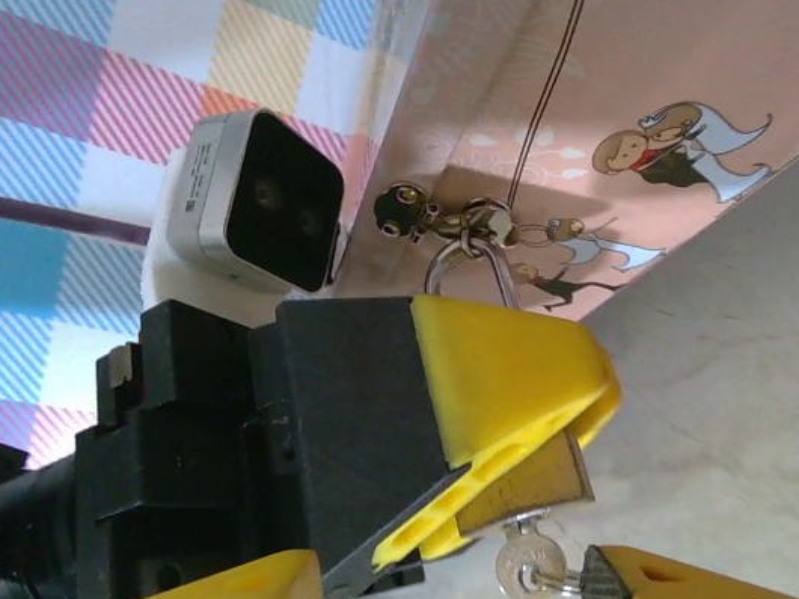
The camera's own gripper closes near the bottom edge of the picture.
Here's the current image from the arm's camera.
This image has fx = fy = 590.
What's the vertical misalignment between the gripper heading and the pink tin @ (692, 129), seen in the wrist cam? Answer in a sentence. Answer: Go 60 mm up.
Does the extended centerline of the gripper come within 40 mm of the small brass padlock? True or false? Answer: True.
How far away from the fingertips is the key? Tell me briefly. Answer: 34 mm away.
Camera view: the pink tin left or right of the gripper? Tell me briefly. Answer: Easy: right.
